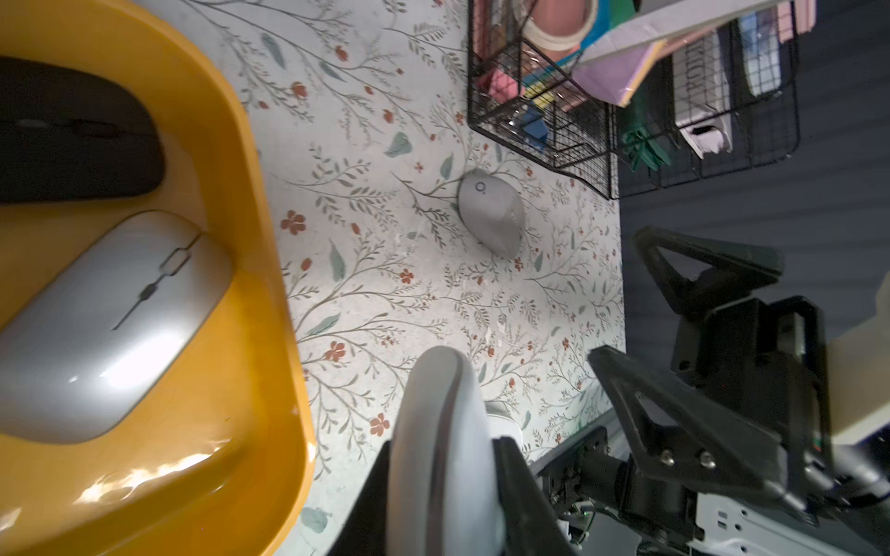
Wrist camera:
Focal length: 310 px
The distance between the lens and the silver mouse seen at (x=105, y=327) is 14.3 centimetres.
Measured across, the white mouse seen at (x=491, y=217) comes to 8.9 centimetres.
